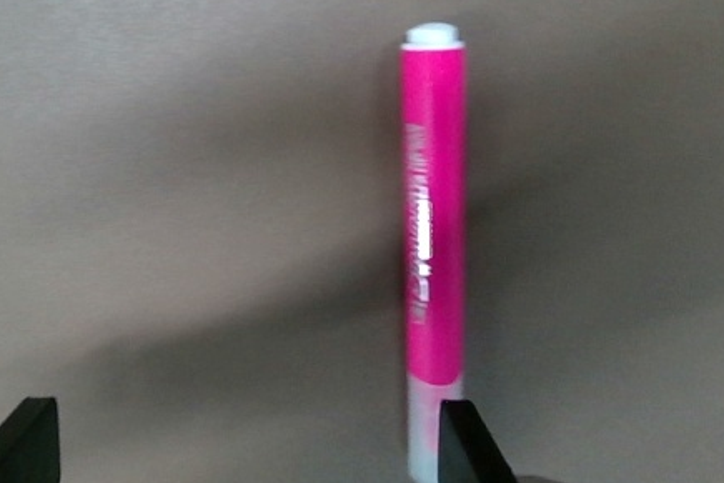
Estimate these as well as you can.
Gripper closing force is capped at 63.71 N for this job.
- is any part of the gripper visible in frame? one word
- Yes
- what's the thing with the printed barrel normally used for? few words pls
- Writing or drawing
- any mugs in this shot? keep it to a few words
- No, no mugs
- Is the pink marker at (435, 247) left or right of the robot hand?
- Right
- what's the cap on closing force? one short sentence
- The closing force is capped at 63.71 N.
